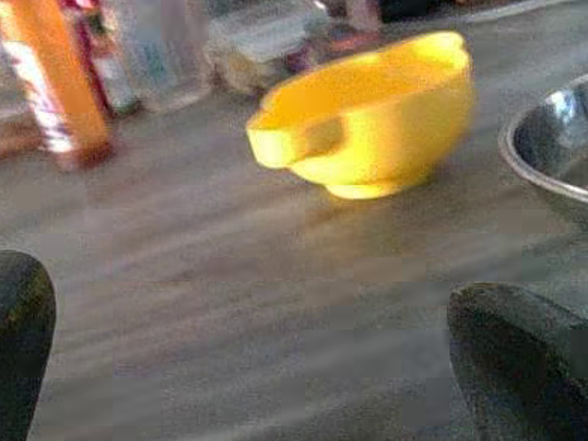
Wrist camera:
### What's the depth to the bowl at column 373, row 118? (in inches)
10.2 in

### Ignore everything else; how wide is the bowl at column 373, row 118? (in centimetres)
10.2 cm

